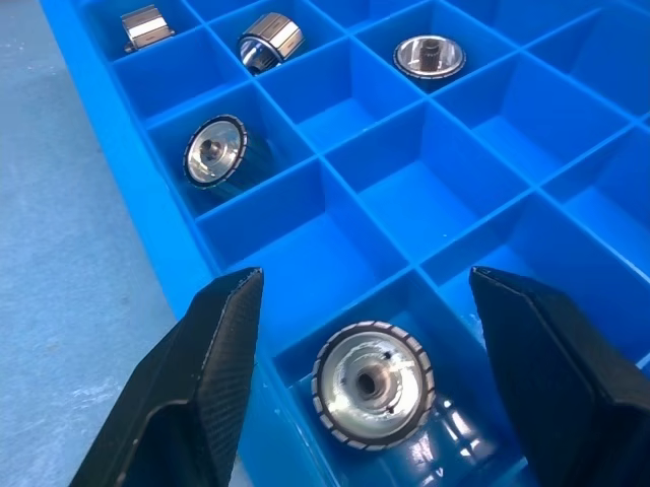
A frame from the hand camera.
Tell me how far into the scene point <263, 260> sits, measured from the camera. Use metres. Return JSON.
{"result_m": 0.163}
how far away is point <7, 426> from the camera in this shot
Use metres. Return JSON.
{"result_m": 0.145}
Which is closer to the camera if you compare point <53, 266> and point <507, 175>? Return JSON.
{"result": "point <507, 175>"}
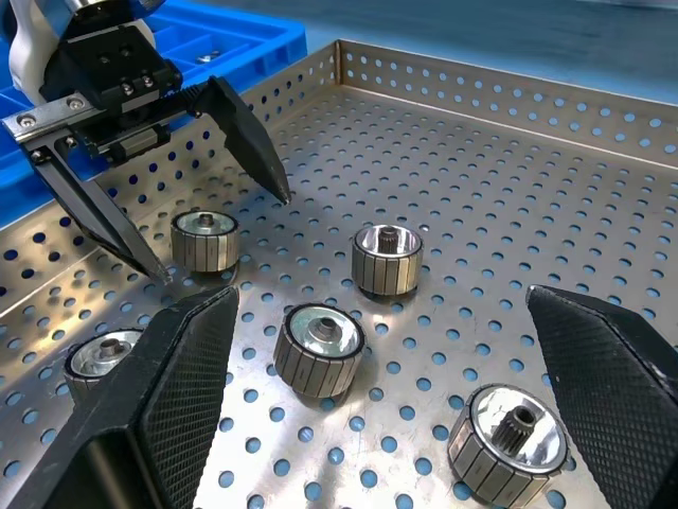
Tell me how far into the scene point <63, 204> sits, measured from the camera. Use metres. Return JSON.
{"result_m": 0.170}
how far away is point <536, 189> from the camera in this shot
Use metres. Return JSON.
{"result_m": 0.286}
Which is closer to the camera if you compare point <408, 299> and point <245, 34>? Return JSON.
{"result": "point <408, 299>"}
